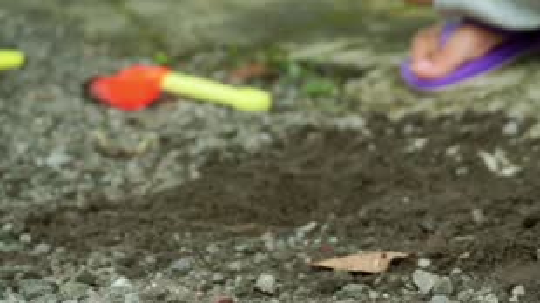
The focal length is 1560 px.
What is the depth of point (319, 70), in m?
1.40
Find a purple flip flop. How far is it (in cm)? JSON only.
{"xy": [492, 58], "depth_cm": 131.8}
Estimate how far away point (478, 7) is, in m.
1.30
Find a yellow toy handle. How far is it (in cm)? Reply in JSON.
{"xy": [218, 93], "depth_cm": 134.8}
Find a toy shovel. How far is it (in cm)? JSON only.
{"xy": [171, 82], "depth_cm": 136.4}
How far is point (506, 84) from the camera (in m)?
1.30
